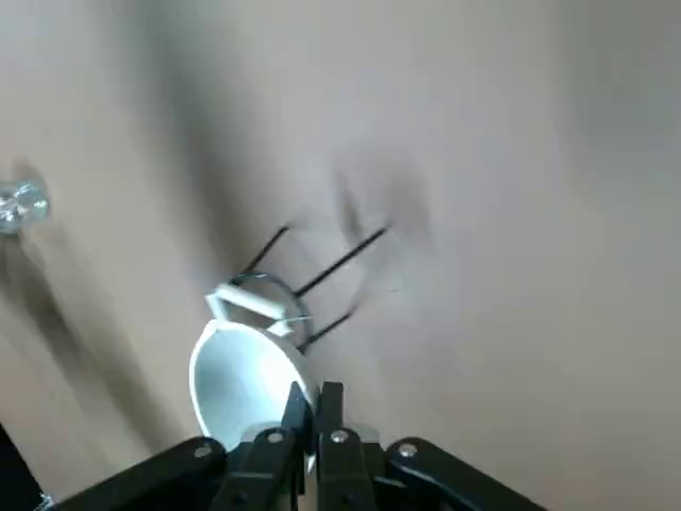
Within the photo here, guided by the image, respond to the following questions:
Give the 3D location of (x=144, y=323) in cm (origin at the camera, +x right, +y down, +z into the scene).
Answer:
(-29.5, 9.8, 61.1)

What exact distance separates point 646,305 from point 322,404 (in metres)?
0.303

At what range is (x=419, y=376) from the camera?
1.419 feet

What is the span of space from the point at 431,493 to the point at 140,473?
0.066m

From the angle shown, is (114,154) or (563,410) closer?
(563,410)

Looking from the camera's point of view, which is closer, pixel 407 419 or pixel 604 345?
pixel 604 345

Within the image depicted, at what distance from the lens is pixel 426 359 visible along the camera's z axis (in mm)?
421

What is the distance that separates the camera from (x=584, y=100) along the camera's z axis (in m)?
0.282

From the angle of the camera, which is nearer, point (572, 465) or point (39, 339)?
point (572, 465)

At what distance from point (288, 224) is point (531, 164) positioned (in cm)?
23.4

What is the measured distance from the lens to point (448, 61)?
0.308 m

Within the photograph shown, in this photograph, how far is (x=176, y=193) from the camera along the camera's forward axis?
480 mm

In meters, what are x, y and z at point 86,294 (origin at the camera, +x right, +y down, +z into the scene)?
(-0.406, 0.059, 0.650)

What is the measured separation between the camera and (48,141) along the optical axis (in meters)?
0.542

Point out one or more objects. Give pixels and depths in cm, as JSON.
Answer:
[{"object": "crucible", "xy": [244, 380], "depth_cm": 18.5}]

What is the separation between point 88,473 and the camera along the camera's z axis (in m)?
0.937

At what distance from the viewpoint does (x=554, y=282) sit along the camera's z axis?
337 millimetres

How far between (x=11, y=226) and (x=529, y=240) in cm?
71.2
